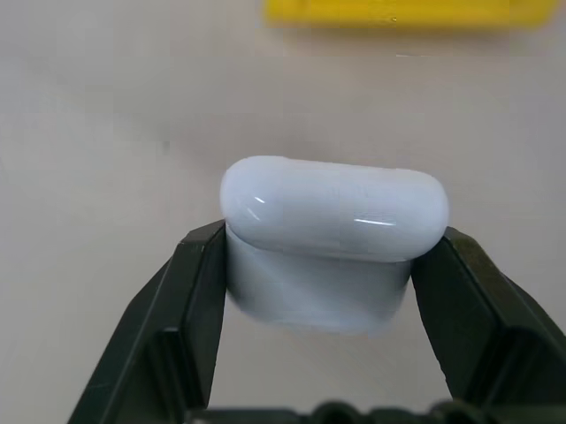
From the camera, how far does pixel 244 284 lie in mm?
89

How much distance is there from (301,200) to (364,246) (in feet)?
0.054

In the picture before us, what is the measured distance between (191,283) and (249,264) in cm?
2.1

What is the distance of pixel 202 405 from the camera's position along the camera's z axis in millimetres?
67

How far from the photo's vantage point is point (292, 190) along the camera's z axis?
0.074m

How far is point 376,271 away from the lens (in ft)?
0.273

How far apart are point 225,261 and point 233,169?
26 mm

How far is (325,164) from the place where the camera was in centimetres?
8.0

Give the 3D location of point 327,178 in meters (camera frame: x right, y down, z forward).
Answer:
(0.010, -0.007, 0.075)

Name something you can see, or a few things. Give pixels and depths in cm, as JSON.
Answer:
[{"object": "white case", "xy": [333, 238], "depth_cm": 7.4}]

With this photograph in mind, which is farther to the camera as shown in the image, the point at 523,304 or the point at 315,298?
the point at 315,298

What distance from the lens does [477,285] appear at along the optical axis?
0.065 m

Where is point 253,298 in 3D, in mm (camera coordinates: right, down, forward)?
(-8, 22, 89)

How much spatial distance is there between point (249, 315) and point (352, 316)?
27mm

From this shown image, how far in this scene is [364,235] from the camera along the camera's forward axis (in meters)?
0.073

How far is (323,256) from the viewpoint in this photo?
7.9cm
